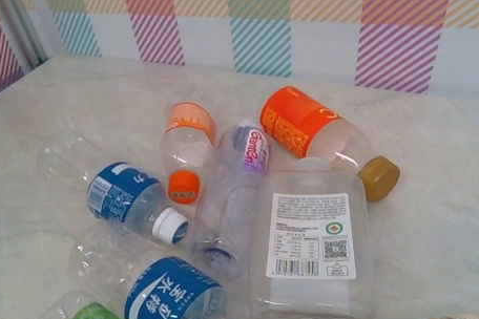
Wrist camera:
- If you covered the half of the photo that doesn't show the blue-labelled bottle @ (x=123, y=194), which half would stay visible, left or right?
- Left.
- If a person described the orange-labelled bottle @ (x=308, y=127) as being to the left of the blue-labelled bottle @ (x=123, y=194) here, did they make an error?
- Yes.
